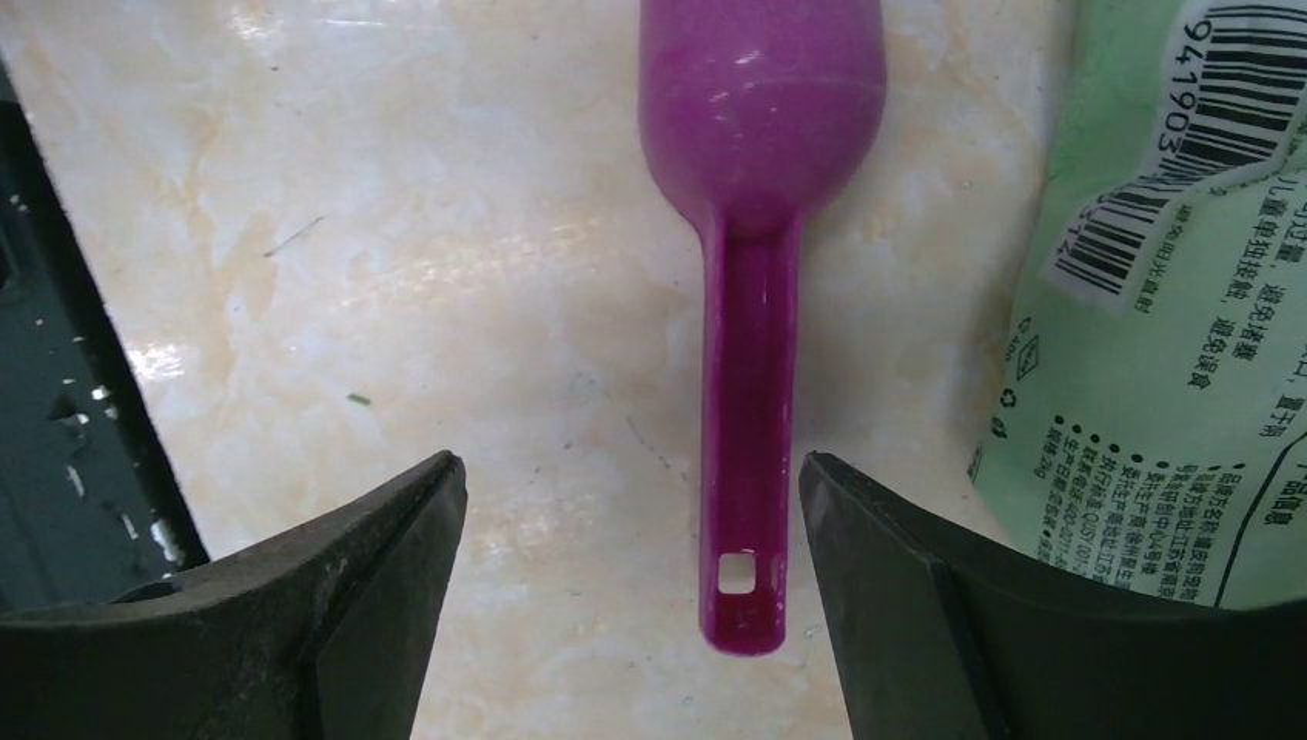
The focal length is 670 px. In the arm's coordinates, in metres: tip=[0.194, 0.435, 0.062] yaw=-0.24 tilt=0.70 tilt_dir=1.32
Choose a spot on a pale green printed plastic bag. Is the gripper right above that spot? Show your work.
Pale green printed plastic bag: pixel (1141, 463)
Spot straight below the gripper: (636, 417)
Gap right in the picture: about 0.102 m
Gap up in the picture: about 0.007 m (measured in the arm's xy plane; from this camera angle, the point appears below the landing spot)
Picture right, in the arm's axes = (cos(yaw), sin(yaw)) = (cos(-0.24), sin(-0.24)) = (0.971, -0.238)
Picture up, in the arm's axes = (-sin(yaw), cos(yaw)) = (0.238, 0.971)
Move = gap right * picture right + gap up * picture up = 0.102 * (0.971, -0.238) + 0.007 * (0.238, 0.971) = (0.101, -0.017) m
Goal = tip + move = (0.194, 0.435) + (0.101, -0.017) = (0.295, 0.418) m
Distance to move = sqrt(0.101^2 + (-0.017)^2) = 0.102 m
Lined up (within 0.02 m)? 0.102 >= 0.02, so no
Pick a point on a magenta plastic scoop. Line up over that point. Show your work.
Magenta plastic scoop: pixel (760, 68)
Spot straight below the gripper: (636, 417)
Gap right in the picture: about 0.025 m
Gap up in the picture: about 0.085 m
Picture right, in the arm's axes = (cos(yaw), sin(yaw)) = (cos(-0.24), sin(-0.24)) = (0.971, -0.238)
Picture up, in the arm's axes = (-sin(yaw), cos(yaw)) = (0.238, 0.971)
Move = gap right * picture right + gap up * picture up = 0.025 * (0.971, -0.238) + 0.085 * (0.238, 0.971) = (0.045, 0.077) m
Goal = tip + move = (0.194, 0.435) + (0.045, 0.077) = (0.239, 0.512) m
Distance to move = sqrt(0.045^2 + 0.077^2) = 0.089 m
Lined up already (within 0.02 m)? 0.089 >= 0.02, so no
